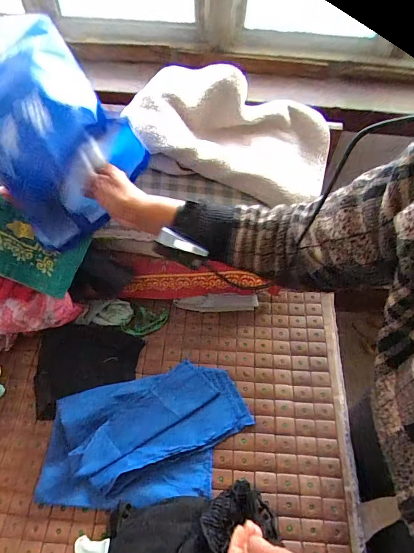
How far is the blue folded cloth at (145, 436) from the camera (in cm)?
64.1
